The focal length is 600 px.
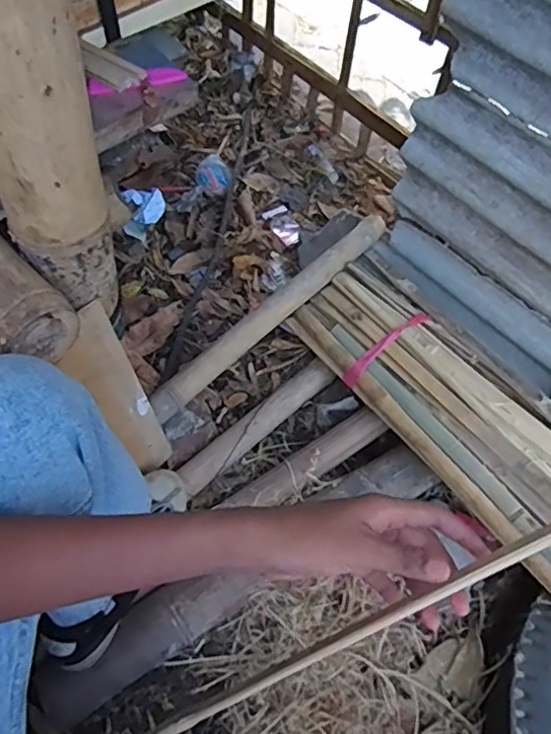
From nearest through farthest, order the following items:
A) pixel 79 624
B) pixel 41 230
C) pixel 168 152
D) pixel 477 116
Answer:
1. pixel 41 230
2. pixel 79 624
3. pixel 477 116
4. pixel 168 152

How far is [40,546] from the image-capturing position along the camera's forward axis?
0.373m

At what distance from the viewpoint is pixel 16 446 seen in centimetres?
41.1

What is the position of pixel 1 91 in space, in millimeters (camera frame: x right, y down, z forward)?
(-173, -174, 359)

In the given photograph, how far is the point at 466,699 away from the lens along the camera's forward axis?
0.827 meters

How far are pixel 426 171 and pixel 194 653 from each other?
0.801 metres

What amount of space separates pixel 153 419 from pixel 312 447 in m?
0.258

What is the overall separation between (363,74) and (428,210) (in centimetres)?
184.5

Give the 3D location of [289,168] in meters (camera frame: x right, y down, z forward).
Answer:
(0.032, -0.449, 1.317)

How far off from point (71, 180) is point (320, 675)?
2.279ft

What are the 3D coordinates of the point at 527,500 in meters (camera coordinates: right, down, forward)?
(0.337, 0.177, 0.824)

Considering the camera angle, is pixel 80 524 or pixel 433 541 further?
pixel 433 541

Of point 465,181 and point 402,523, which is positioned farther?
point 465,181

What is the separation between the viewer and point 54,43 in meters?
0.349

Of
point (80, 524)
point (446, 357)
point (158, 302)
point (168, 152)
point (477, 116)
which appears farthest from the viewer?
point (168, 152)

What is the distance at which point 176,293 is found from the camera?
1.141 m

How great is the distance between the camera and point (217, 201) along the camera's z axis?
4.006 ft

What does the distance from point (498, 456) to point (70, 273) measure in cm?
62.3

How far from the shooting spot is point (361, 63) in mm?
2560

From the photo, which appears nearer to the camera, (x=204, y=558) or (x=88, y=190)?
(x=204, y=558)

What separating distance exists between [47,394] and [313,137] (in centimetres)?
110.2

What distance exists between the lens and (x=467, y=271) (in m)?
1.011

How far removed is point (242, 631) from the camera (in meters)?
0.859
